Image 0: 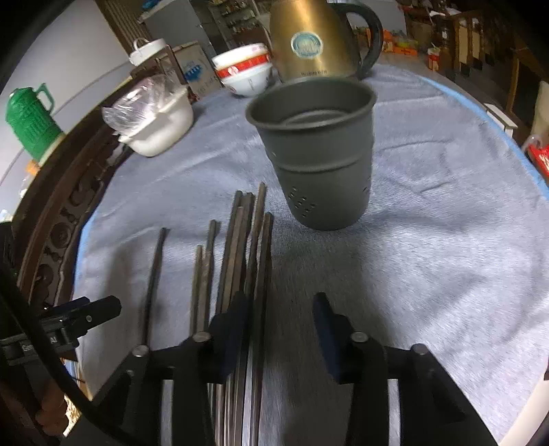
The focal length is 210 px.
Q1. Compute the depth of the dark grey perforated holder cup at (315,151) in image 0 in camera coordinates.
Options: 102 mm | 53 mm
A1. 102 mm

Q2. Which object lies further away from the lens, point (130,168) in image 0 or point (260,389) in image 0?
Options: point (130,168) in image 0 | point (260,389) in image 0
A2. point (130,168) in image 0

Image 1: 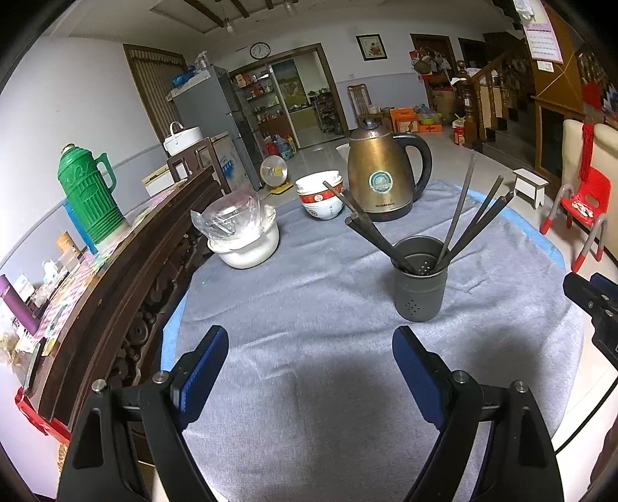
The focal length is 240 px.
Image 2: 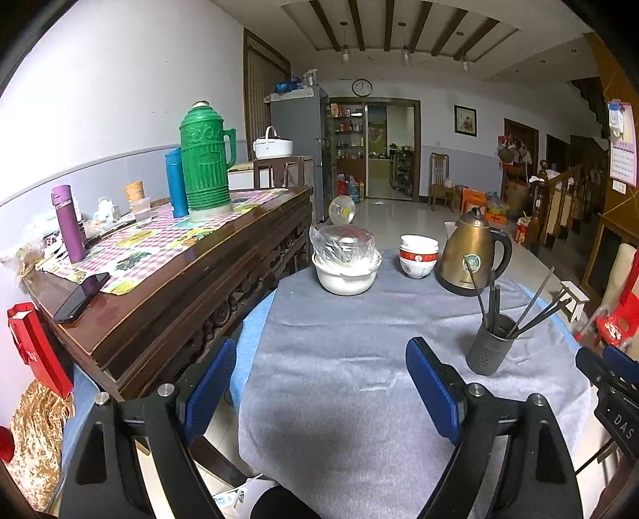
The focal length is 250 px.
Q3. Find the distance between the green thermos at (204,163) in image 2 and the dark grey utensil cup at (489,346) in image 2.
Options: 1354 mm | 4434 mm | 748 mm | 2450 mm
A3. 748 mm

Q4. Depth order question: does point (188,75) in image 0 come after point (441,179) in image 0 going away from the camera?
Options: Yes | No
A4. Yes

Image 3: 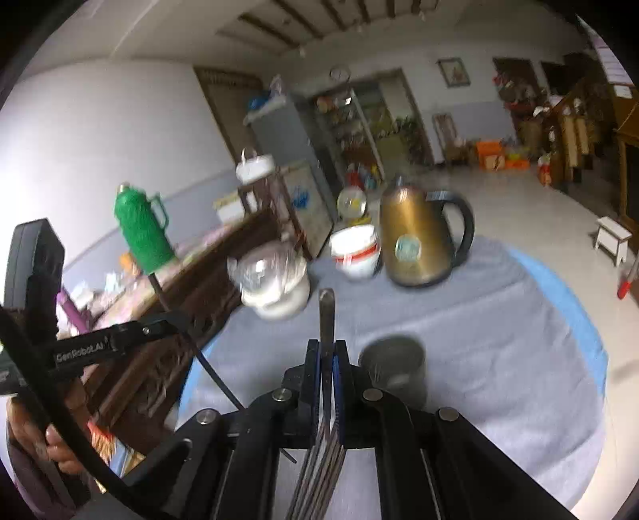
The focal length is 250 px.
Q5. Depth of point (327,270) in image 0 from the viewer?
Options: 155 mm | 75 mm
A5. 155 mm

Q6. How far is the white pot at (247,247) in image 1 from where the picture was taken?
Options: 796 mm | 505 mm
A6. 505 mm

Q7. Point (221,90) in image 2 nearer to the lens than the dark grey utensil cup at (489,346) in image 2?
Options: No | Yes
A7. No

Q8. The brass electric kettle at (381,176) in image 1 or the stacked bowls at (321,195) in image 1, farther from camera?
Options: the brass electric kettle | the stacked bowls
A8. the stacked bowls

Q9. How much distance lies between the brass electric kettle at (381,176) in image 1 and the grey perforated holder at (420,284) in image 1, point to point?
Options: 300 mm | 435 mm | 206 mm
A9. 300 mm

